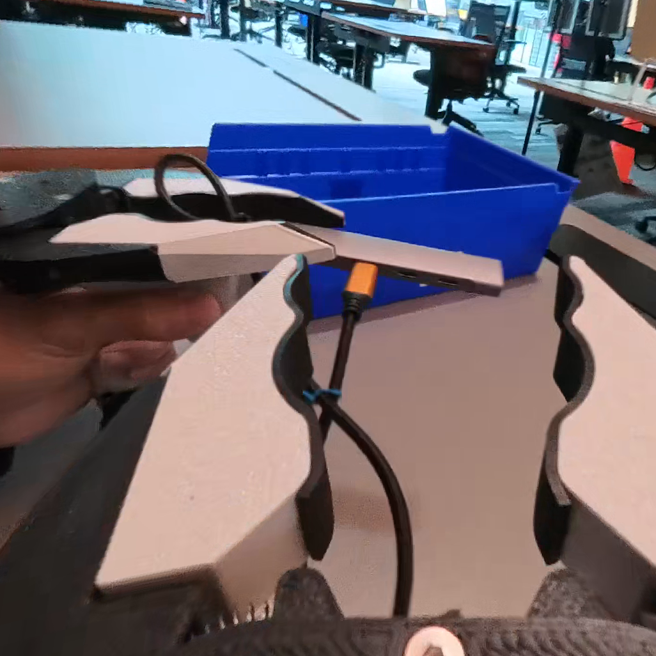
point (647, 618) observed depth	5.9 cm
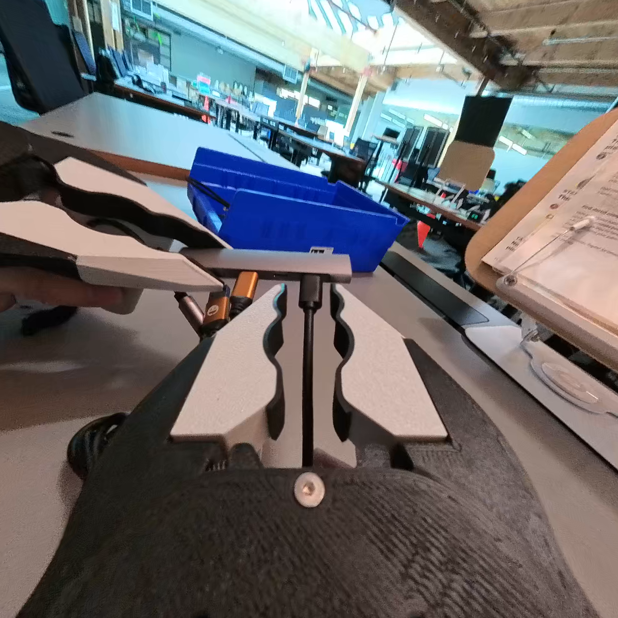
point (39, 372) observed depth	16.7 cm
